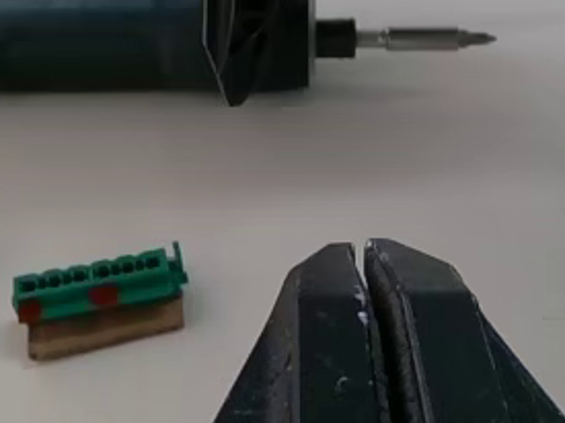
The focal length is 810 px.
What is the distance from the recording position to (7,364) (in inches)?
8.60

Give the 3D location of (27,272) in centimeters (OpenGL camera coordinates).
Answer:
(-7.6, -1.8, -24.1)

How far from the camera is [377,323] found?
3.01 inches

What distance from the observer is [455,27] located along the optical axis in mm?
324

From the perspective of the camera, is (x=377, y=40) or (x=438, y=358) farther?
(x=377, y=40)

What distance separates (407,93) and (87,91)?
0.115 metres

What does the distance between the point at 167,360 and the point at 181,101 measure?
0.345ft

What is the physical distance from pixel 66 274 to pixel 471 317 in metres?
0.164

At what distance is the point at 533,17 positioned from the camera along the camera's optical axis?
0.330 m

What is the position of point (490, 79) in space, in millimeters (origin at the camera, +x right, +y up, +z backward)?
(77, 49, -299)

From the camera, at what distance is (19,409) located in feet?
0.683

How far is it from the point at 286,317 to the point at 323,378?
0.035 feet

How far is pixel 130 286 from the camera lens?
219 mm

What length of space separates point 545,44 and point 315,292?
0.880 ft

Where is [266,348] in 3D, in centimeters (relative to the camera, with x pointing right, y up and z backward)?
(-0.2, -1.3, -7.5)

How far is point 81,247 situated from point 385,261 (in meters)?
0.178

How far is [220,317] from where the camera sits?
227 mm

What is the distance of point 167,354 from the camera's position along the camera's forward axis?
0.720 feet

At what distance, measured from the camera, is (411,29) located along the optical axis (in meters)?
0.308
